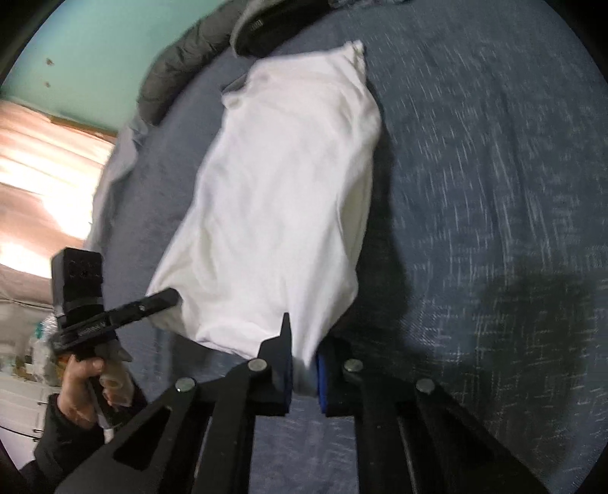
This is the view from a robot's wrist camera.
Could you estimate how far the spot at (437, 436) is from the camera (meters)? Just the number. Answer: 0.043
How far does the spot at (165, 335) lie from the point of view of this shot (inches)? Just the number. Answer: 11.7
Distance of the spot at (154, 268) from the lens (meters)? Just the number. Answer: 0.384
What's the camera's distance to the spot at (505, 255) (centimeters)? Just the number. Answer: 8.7
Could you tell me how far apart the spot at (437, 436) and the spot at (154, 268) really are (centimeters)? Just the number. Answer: 47.2
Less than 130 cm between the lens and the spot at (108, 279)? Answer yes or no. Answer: yes
